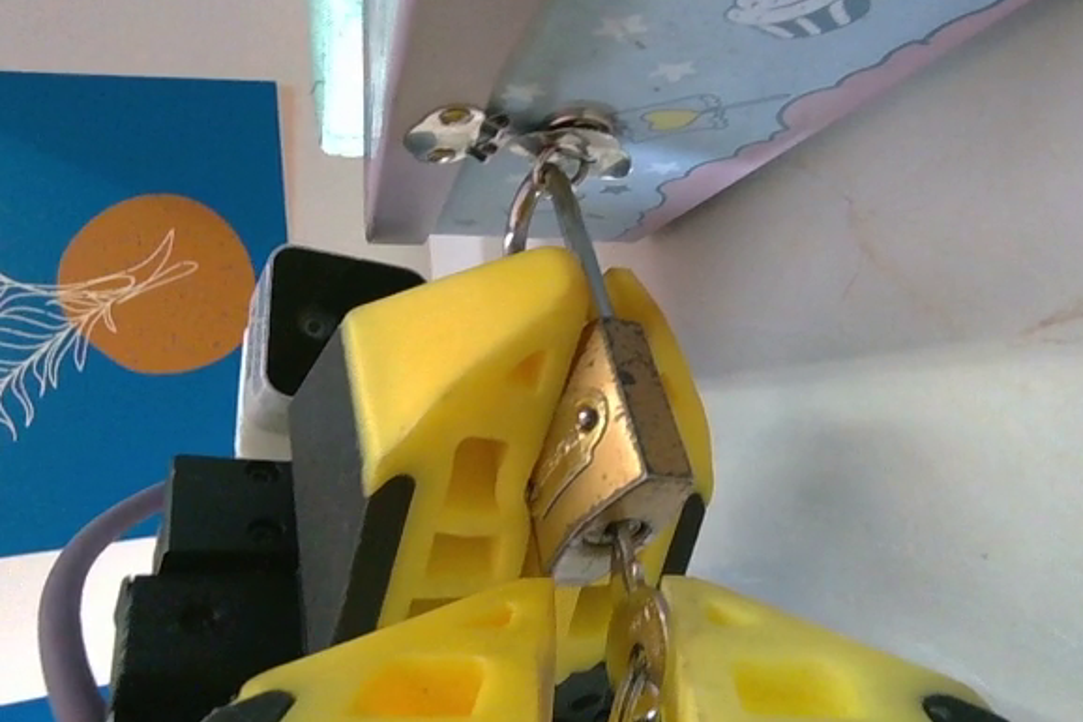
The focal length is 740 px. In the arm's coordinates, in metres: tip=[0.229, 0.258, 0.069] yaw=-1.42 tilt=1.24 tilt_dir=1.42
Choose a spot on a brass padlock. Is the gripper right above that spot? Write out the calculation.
Brass padlock: pixel (609, 436)
Going straight down, the gripper lands at: (974, 545)
Gap right in the picture ≈ 0.000 m
Gap up in the picture ≈ 0.024 m
Picture right, in the arm's axes = (cos(yaw), sin(yaw)) = (cos(-1.42), sin(-1.42)) = (0.150, -0.989)
Picture up, in the arm's axes = (-sin(yaw), cos(yaw)) = (0.989, 0.150)
Move = gap right × picture right + gap up × picture up = 0.000 × (0.150, -0.989) + 0.024 × (0.989, 0.150) = (0.024, 0.004) m
Goal = tip + move = (0.229, 0.258) + (0.024, 0.004) = (0.253, 0.262) m
Length of the move = √(0.024² + 0.004²) = 0.024 m
Lined up (within 0.02 m)? 0.024 ≥ 0.02, so no
